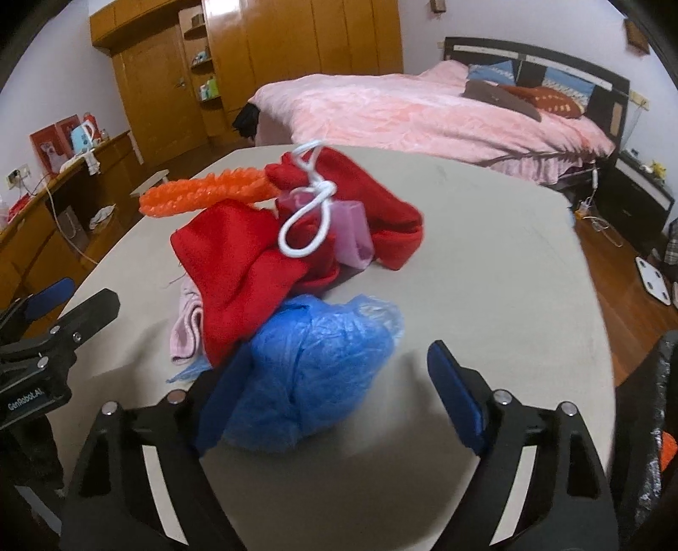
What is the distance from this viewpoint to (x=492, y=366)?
12.5cm

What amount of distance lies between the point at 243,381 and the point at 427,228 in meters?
0.185

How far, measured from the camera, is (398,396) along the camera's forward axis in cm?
12.3

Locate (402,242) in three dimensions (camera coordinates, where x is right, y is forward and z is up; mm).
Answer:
(40, 164, 23)

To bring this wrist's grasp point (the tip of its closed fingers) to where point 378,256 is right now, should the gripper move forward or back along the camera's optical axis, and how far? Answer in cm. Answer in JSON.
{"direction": "forward", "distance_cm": 5.1}

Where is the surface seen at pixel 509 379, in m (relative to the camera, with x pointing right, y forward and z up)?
(0.097, 0.117, -0.058)

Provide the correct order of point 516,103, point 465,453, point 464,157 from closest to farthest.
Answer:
point 465,453, point 464,157, point 516,103

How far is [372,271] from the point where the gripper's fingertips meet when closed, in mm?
73

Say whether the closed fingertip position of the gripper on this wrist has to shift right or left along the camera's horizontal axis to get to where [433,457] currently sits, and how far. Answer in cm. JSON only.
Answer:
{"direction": "right", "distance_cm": 4.4}

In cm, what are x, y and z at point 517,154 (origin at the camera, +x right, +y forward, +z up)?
(54.3, 59.4, 37.9)

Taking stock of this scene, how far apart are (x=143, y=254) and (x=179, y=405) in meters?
0.267

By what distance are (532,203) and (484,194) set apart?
6.5 centimetres

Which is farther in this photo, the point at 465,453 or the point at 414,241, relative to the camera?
the point at 414,241

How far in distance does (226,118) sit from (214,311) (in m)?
3.157

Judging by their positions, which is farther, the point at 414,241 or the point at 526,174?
the point at 526,174

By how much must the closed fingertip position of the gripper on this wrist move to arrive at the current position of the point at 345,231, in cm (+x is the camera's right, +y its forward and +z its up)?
(0.1, 0.2, 6.0)

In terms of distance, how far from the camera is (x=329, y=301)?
172 mm

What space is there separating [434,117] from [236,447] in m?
0.694

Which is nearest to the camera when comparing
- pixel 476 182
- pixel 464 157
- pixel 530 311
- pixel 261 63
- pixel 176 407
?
pixel 176 407

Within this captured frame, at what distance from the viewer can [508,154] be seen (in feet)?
1.903

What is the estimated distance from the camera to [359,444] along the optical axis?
108 mm

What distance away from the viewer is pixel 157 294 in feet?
0.639

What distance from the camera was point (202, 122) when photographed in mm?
2544

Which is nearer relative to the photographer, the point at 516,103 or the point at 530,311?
the point at 530,311

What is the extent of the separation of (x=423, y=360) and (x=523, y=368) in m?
0.064

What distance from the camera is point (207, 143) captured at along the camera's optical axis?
275.1cm

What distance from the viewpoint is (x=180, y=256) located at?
0.111 metres
